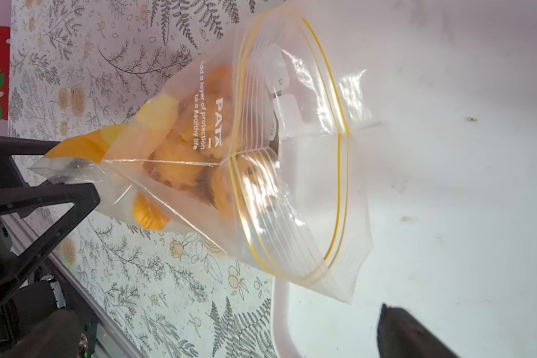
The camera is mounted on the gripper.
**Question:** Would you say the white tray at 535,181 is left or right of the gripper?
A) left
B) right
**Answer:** B)

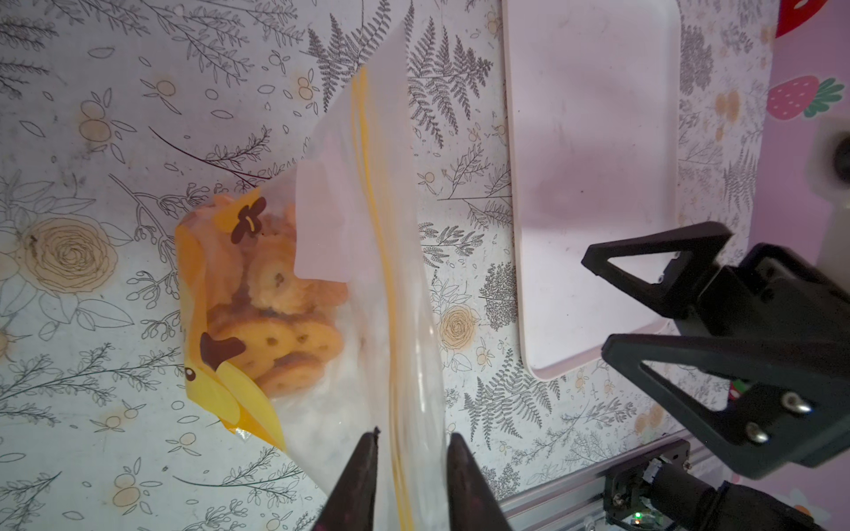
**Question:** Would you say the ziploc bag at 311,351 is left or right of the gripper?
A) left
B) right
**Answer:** A)

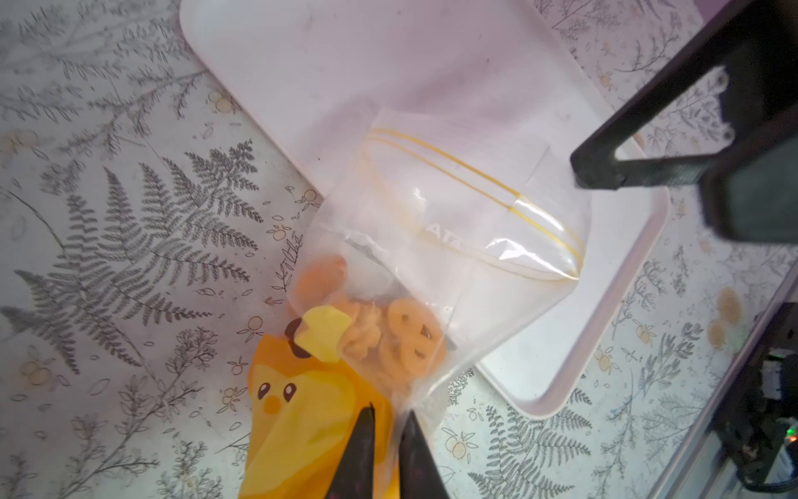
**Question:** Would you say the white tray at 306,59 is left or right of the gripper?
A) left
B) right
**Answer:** A)

